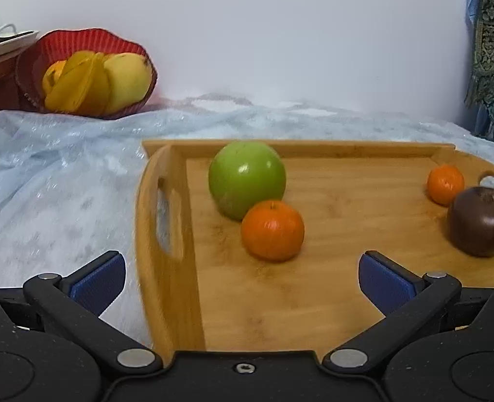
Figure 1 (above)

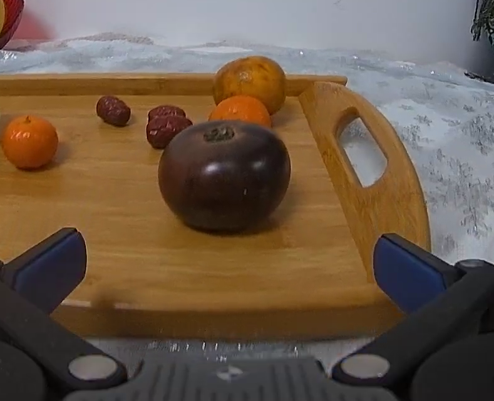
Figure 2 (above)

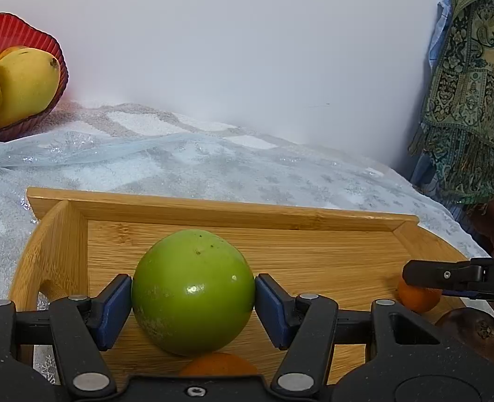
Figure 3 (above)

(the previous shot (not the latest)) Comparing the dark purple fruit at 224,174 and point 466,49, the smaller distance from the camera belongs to the dark purple fruit at 224,174.
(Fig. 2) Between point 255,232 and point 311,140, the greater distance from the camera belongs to point 311,140.
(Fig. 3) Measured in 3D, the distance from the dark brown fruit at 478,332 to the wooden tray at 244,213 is 19.2 cm.
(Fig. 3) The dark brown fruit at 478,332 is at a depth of 17.9 cm.
